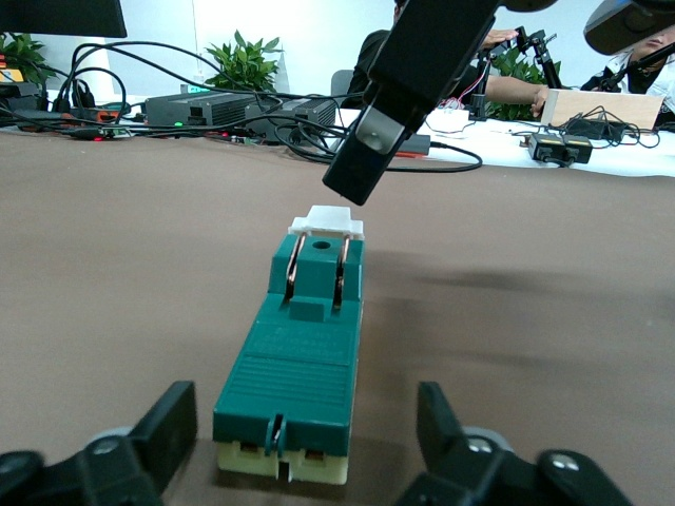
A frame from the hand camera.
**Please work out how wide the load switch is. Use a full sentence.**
To fit around the load switch, the fingers should spread 0.043 m.

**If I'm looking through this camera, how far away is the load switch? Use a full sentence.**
Seen from the camera, the load switch lies at a depth of 0.160 m.

